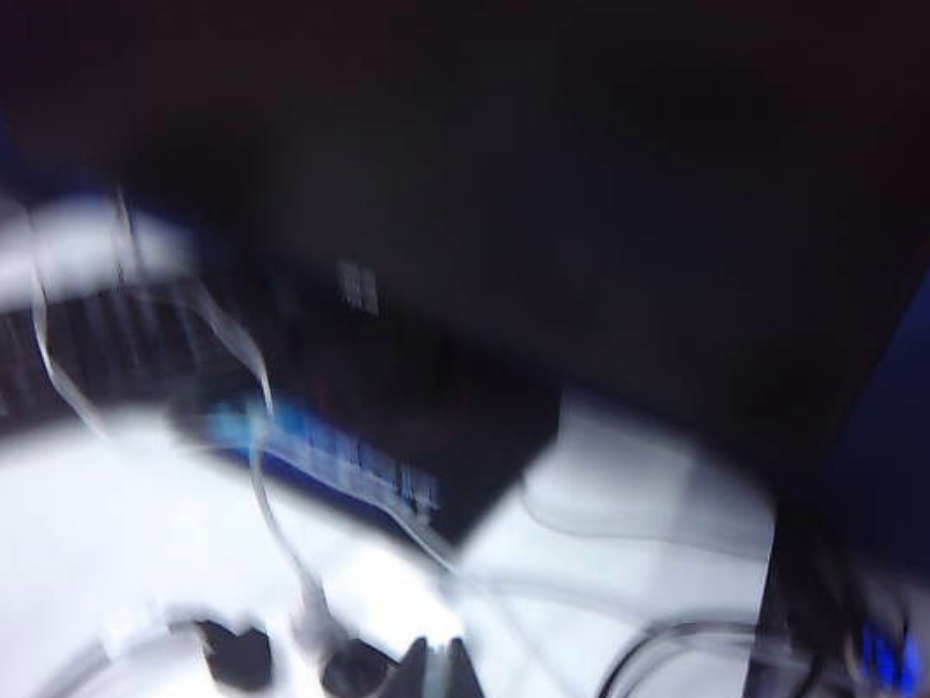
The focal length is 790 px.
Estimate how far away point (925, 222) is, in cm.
35.2
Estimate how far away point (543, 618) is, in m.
0.526
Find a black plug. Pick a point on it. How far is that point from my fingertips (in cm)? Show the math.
Where the fingertips would meet: pixel (436, 653), depth ≈ 9.6 cm
Black plug: pixel (239, 660), depth ≈ 42.6 cm
Ahead = object depth - fingertip depth = 42.6 - 9.6 = 33.0 cm
Right of the fingertips ≈ -13.6 cm
Down from the fingertips ≈ 13.1 cm
Distance = √(ahead² + right² + down²) = √(33.0² + (-13.6)² + 13.1²) = 38.0 cm
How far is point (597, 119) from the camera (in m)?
0.391
